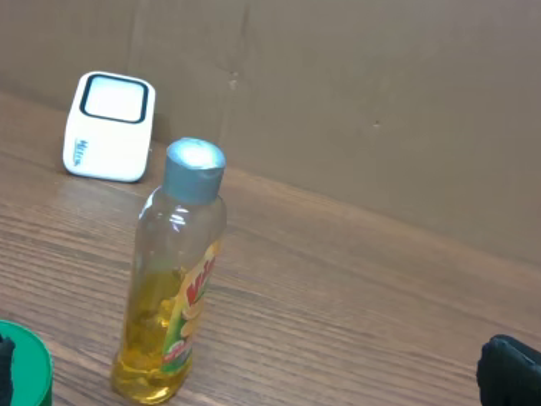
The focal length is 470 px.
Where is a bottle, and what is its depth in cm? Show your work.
Position in the image: (182, 215)
Endpoints: (134, 263), (207, 280)
Apparent span = √((207 − 134)² + (280 − 263)²) = 75 px
Actual span ≈ 4.0 cm
Distance from the camera = focal length × actual span / apparent span = 470 × 4.0 / 75 = 25.1 cm
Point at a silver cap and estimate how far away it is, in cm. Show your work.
Position in the image: (195, 159)
Endpoints: (190, 202), (198, 139)
Apparent span = √((198 − 190)² + (202 − 139)²) = 64 px
Actual span ≈ 3.3 cm
Distance from the camera = focal length × actual span / apparent span = 470 × 3.3 / 64 = 24.2 cm
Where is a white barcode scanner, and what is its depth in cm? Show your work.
Position in the image: (109, 121)
Endpoints: (68, 120), (150, 132)
Apparent span = √((150 − 68)² + (132 − 120)²) = 83 px
Actual span ≈ 8.7 cm
Distance from the camera = focal length × actual span / apparent span = 470 × 8.7 / 83 = 49.3 cm
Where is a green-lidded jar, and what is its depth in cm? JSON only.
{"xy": [33, 366], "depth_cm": 19.5}
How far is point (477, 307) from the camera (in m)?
0.48
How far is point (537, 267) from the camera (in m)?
0.60
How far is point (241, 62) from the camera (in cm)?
60.2
